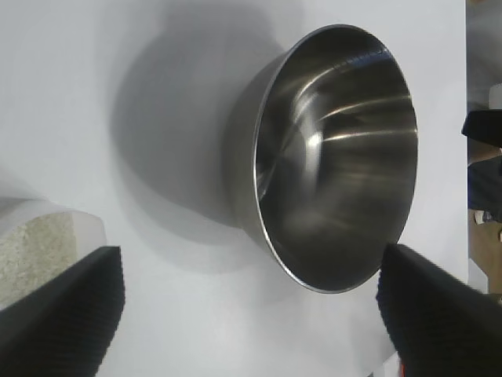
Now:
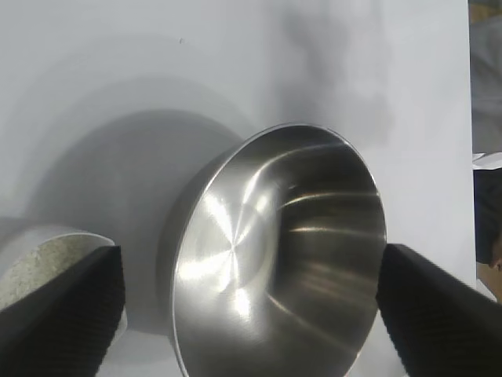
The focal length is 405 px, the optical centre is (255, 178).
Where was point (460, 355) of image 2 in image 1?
on the gripper
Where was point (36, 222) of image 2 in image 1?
[24, 202]
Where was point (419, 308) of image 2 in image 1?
on the gripper
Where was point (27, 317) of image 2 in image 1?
on the gripper
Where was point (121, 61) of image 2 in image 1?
[108, 36]
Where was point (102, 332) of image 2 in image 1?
on the gripper
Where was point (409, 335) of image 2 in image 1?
on the gripper
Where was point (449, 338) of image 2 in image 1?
on the gripper
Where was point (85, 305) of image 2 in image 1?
on the gripper
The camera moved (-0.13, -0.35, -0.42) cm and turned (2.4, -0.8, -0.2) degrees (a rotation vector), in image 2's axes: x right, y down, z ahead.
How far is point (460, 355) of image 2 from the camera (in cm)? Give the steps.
Match in image 1: it moves with the camera, so can't triangulate
Depth ≈ 8.1 cm
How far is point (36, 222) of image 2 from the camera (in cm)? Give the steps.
Match in image 1: (24, 202)
Lens distortion: small
Without the rotation = (24, 202) rotated by (-2.4, 0.8, 0.2) degrees = (31, 218)
Parallax in x = 31 - 36 = -5 px, too small to triangulate
Depth ≈ 28.1 cm
